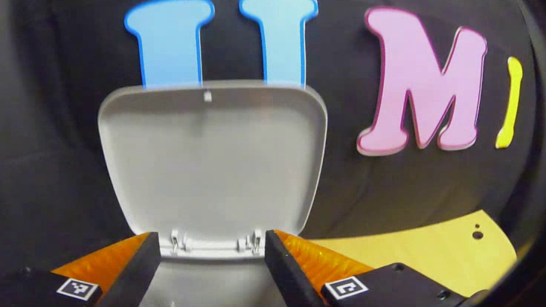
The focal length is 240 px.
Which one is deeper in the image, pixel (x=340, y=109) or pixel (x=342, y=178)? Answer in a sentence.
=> Looking at pixel (x=342, y=178) and pixel (x=340, y=109), the one further back is pixel (x=342, y=178).
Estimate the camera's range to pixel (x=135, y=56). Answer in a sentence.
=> In this image, the depth of pixel (x=135, y=56) is roughly 13.0 in.
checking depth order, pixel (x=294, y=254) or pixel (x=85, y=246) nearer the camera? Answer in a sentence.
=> In this photo, of pixel (x=294, y=254) and pixel (x=85, y=246), the one closer to the camera is pixel (x=294, y=254).
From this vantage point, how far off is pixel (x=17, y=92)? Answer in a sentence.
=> By my estimate, pixel (x=17, y=92) is 11.4 in from the camera.
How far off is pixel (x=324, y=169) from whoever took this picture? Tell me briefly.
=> The distance from the camera to pixel (x=324, y=169) is 18.7 in.
